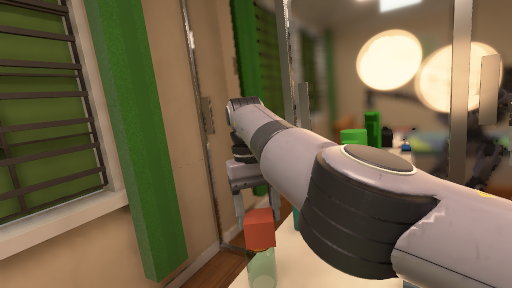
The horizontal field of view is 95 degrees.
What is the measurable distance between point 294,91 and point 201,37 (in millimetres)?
847

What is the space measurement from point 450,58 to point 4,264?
2.133m

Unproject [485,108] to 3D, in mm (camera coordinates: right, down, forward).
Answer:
(1019, -158, 1049)

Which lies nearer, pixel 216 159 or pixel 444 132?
pixel 444 132

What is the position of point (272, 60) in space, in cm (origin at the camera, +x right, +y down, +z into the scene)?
(10.6, -53.7, 152.2)

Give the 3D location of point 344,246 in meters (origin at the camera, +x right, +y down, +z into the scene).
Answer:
(0.060, 0.069, 0.160)

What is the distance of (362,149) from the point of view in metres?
0.182

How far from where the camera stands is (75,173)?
1147 millimetres

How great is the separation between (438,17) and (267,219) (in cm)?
125.3

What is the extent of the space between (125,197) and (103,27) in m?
0.883

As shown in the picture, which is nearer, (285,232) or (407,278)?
(407,278)

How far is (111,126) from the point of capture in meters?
1.349

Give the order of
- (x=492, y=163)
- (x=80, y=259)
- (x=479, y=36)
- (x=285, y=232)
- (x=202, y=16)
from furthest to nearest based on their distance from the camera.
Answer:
(x=202, y=16), (x=80, y=259), (x=492, y=163), (x=479, y=36), (x=285, y=232)

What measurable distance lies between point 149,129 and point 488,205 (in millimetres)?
1406

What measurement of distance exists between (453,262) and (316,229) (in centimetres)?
7.9

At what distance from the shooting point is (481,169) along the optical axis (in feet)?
3.640

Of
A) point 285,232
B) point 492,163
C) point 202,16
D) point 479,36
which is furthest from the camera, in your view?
point 202,16

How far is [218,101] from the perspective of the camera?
181.4 cm

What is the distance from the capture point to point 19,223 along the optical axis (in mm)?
1075

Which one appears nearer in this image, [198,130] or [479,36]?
[479,36]

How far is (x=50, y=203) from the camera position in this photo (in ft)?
3.752

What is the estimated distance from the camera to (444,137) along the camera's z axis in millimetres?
1155

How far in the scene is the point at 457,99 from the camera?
3.547 ft
